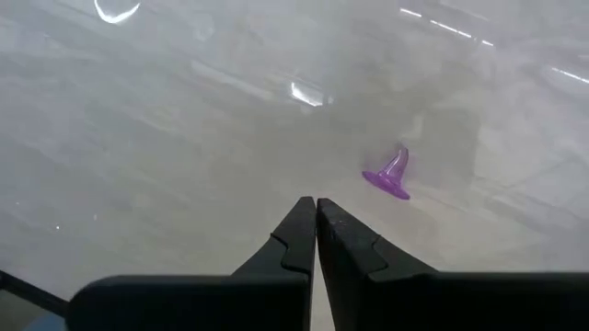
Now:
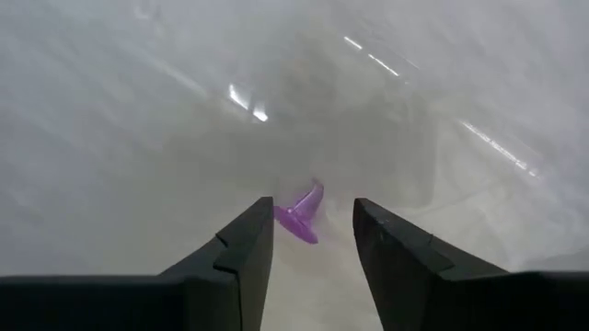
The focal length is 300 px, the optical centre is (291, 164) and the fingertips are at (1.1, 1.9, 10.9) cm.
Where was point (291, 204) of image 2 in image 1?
[381, 168]
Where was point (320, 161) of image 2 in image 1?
[400, 128]
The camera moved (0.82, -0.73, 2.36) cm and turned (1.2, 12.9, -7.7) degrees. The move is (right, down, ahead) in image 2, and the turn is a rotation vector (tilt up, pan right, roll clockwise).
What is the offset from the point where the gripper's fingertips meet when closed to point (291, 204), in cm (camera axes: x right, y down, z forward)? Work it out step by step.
In image 1: (381, 168)
Lens distortion: small
Without the rotation = (381, 168) rotated by (-1.2, -12.9, 7.7) degrees = (309, 181)
Parallax in y = 181 - 204 = -23 px
Pixels from centre = 181 - 164 = 17 px
Depth = (focal length * move down - pixels from centre * move ahead) / parallax = (300 * (-0.73) - 17 * 2.36) / (-23) = (-219 - 40.12) / (-23) = -259.12 / (-23) = 11.3 cm
Right of the camera = (x - centre x) * depth / focal length = (291 - 291) * 11.3 / 300 = 0.0 cm
Down from the camera = (y - centre y) * depth / focal length = (204 - 164) * 11.3 / 300 = 1.5 cm
Offset = (right, down, depth) - fingertips = (0.0, 1.5, 11.3) - (1.1, 1.9, 10.9) = (-1.1, -0.4, 0.4) cm
Between the fingers? yes
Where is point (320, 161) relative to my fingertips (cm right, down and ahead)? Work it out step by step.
In image 1: (400, 128)
Lens distortion: small
Without the rotation = (400, 128) rotated by (-1.2, -12.9, 7.7) degrees = (331, 146)
Parallax in y = 146 - 161 = -15 px
Pixels from centre = 146 - 164 = -18 px
Depth = (focal length * move down - pixels from centre * move ahead) / parallax = (300 * (-0.73) - (-18) * 2.36) / (-15) = (-219 - (-42.48)) / (-15) = -176.52 / (-15) = 11.8 cm
Right of the camera = (x - centre x) * depth / focal length = (320 - 291) * 11.8 / 300 = 1.1 cm
Down from the camera = (y - centre y) * depth / focal length = (161 - 164) * 11.8 / 300 = -0.1 cm
Offset = (right, down, depth) - fingertips = (1.1, -0.1, 11.8) - (1.1, 1.9, 10.9) = (0.0, -2.0, 0.9) cm
Between the fingers? maybe
